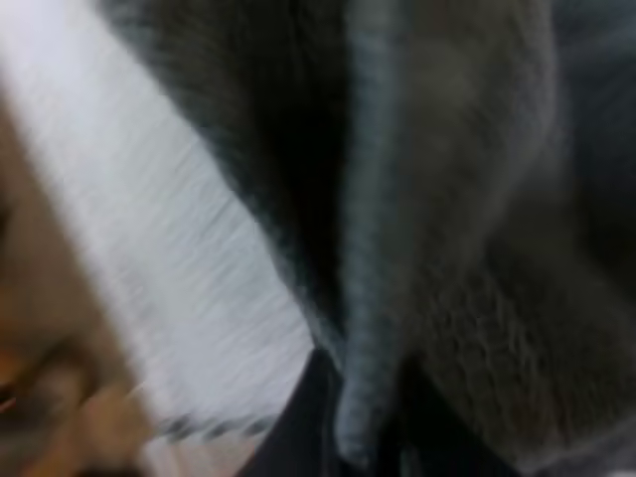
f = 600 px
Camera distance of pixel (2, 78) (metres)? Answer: 0.186
